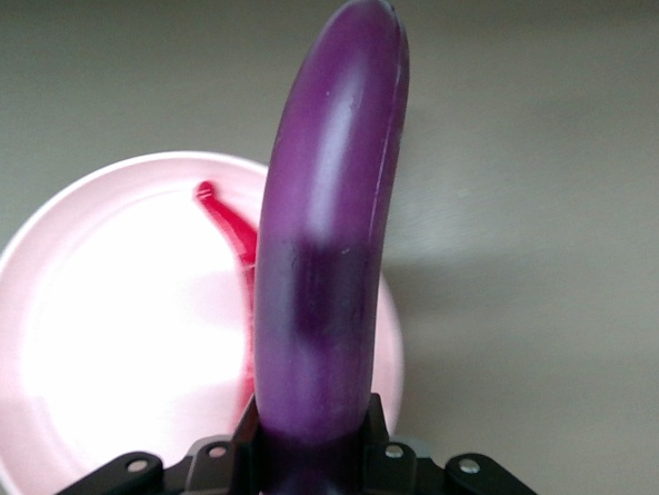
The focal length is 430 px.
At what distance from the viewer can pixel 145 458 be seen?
0.112 m

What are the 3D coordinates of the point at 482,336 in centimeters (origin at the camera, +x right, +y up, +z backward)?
(7.7, -4.5, -21.4)

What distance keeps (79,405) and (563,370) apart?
0.244m

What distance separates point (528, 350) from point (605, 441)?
5.9 centimetres

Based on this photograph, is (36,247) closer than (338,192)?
No

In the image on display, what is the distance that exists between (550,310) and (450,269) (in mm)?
54

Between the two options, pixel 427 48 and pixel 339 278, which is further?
pixel 427 48

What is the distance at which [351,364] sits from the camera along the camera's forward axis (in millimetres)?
112

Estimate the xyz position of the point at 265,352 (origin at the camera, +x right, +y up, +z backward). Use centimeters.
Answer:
(-1.7, -2.8, -11.5)

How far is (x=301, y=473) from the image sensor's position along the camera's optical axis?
0.116 meters

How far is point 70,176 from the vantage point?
0.754ft

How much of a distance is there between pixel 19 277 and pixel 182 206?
8.4 cm

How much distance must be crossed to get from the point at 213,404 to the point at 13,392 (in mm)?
96

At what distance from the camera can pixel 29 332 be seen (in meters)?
0.215

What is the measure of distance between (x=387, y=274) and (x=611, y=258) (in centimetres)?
11.3

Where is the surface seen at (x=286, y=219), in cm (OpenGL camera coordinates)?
(-1.0, 0.7, -10.3)

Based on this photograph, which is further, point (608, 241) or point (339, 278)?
point (608, 241)

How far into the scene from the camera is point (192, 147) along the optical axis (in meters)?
0.225

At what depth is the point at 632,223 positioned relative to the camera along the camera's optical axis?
0.211 metres

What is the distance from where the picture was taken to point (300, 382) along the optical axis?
0.110 meters

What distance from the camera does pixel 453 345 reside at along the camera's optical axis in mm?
215
